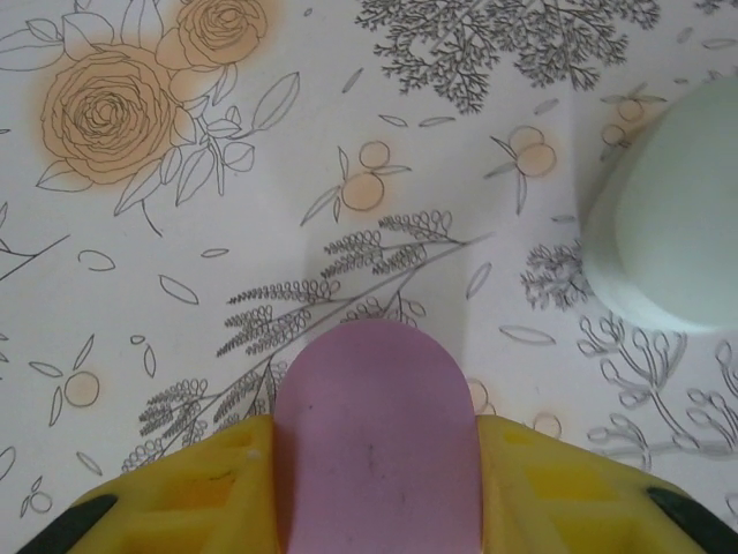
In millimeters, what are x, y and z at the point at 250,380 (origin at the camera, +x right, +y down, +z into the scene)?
(-31, 26, 115)

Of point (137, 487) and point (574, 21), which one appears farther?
point (574, 21)

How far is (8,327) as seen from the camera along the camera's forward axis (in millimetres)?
119

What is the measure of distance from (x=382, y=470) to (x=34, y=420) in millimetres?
96

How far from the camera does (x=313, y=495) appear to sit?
80 mm

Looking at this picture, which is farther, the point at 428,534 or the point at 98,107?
the point at 98,107

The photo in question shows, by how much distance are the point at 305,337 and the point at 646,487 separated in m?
0.079

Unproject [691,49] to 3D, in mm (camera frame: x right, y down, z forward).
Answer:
(90, -65, 126)

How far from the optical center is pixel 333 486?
0.261ft

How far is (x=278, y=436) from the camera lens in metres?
0.085

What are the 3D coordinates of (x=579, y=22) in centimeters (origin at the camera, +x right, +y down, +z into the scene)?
(6.0, -7.4, 12.9)

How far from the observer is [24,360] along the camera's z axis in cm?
11.7

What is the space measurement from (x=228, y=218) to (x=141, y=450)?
6.4 cm

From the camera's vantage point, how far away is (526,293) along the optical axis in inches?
4.57

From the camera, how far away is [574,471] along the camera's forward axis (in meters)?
0.068

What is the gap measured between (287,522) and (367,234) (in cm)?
7.0

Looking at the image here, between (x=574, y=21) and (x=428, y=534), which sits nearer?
(x=428, y=534)

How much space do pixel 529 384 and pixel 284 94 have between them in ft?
0.339

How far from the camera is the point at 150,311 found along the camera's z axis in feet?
0.389

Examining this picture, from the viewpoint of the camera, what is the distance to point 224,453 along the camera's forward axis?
0.247ft

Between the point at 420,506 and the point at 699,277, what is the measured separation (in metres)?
0.072
